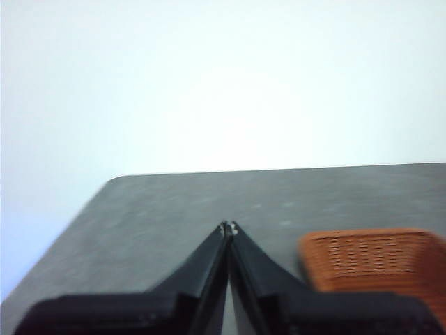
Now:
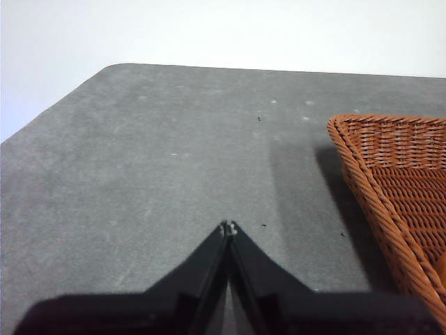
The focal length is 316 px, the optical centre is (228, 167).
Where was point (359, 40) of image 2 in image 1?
[324, 140]
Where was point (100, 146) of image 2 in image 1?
[107, 275]
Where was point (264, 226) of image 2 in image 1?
out of view
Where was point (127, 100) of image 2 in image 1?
[128, 219]
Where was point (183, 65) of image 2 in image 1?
[176, 173]
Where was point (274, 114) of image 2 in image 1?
[257, 221]
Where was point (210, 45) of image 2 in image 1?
[198, 155]
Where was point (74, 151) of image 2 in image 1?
[85, 283]
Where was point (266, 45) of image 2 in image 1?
[246, 150]
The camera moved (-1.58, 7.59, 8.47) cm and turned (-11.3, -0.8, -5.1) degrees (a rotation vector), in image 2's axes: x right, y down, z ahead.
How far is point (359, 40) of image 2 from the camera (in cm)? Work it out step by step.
Same point in image 1: (324, 140)
Lens distortion: small
Corrected for the turn = (324, 140) rotated by (11.3, 0.8, 5.1) degrees = (337, 84)
Disparity in y = 84 - 40 = 44 px
Pixels from centre = 84 - 167 = -83 px
Depth = (focal length * move down - pixels from centre * move ahead) / disparity = (316 * 7.59 - (-83) * 8.47) / 44 = (2398.44 - (-703.01)) / 44 = 3101.45 / 44 = 70.5 cm
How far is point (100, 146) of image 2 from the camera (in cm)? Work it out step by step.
Same point in image 1: (107, 275)
Lens distortion: small
Corrected for the turn = (107, 275) rotated by (11.3, 0.8, 5.1) degrees = (111, 198)
Disparity in y = 198 - 146 = 52 px
Pixels from centre = 198 - 167 = 31 px
Depth = (focal length * move down - pixels from centre * move ahead) / disparity = (316 * 7.59 - 31 * 8.47) / 52 = (2398.44 - 262.57) / 52 = 2135.87 / 52 = 41.1 cm
